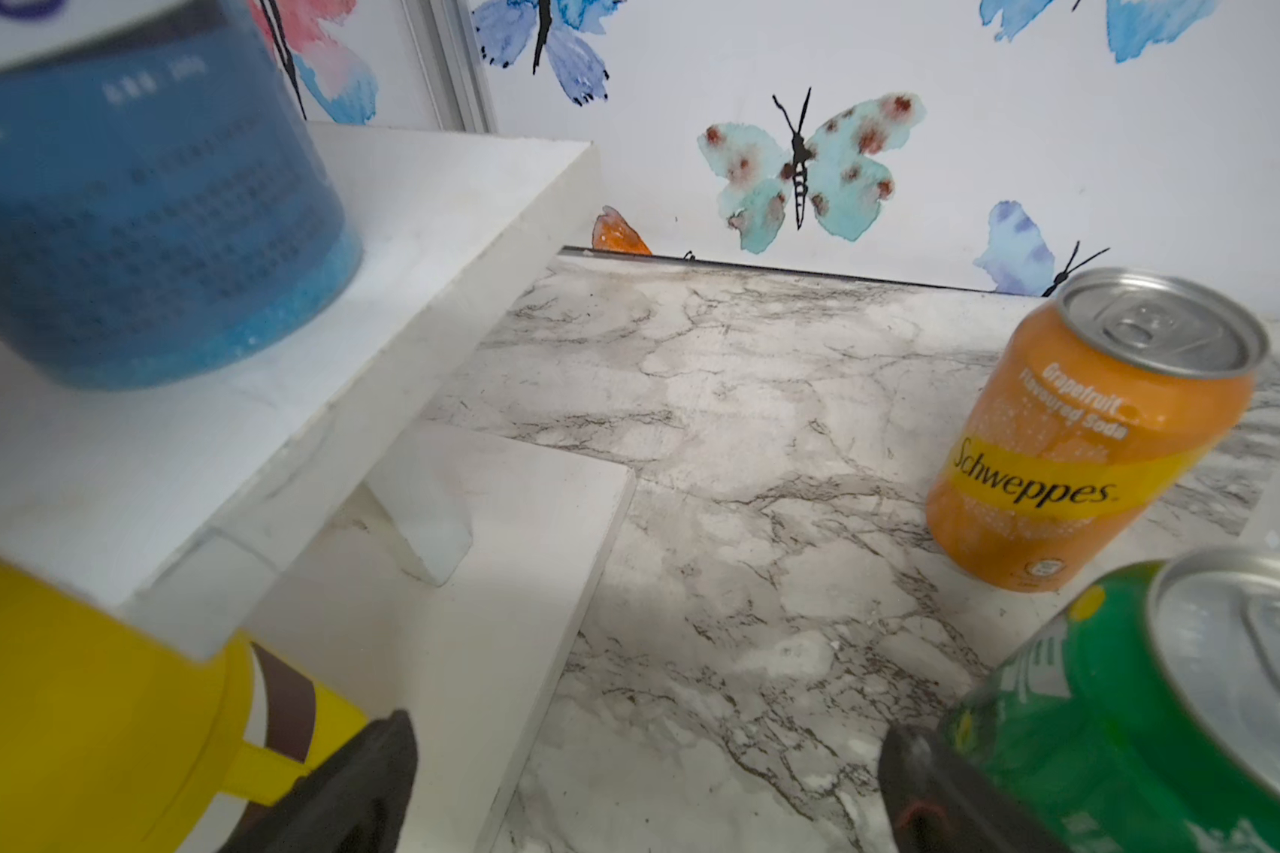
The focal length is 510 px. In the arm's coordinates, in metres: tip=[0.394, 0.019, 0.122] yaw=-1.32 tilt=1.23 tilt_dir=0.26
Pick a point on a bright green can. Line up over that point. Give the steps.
Bright green can: pixel (1165, 724)
Where the gripper would land: (660, 849)
Gap right in the image ~ 0.098 m
Gap up in the image ~ 0.002 m
Image right, in the arm's axes = (cos(yaw), sin(yaw)) = (cos(-1.32), sin(-1.32)) = (0.248, -0.969)
Image up, in the arm's axes = (-sin(yaw), cos(yaw)) = (0.969, 0.248)
Move = gap right * image right + gap up * image up = 0.098 * (0.248, -0.969) + 0.002 * (0.969, 0.248) = (0.026, -0.094) m
Goal = tip + move = (0.394, 0.019) + (0.026, -0.094) = (0.420, -0.075) m
Distance to move = sqrt(0.026**2 + (-0.094)**2) = 0.098 m
Lined up before the move (within 0.02 m)? 0.098 >= 0.02, so no
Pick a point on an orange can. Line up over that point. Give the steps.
Orange can: pixel (1120, 386)
Where the gripper would land: (660, 849)
Gap right in the image ~ 0.142 m
Gap up in the image ~ 0.087 m
Image right, in the arm's axes = (cos(yaw), sin(yaw)) = (cos(-1.32), sin(-1.32)) = (0.248, -0.969)
Image up, in the arm's axes = (-sin(yaw), cos(yaw)) = (0.969, 0.248)
Move = gap right * image right + gap up * image up = 0.142 * (0.248, -0.969) + 0.087 * (0.969, 0.248) = (0.120, -0.116) m
Goal = tip + move = (0.394, 0.019) + (0.120, -0.116) = (0.514, -0.097) m
Distance to move = sqrt(0.120**2 + (-0.116)**2) = 0.167 m
Lined up before the move (within 0.02 m)? 0.167 >= 0.02, so no
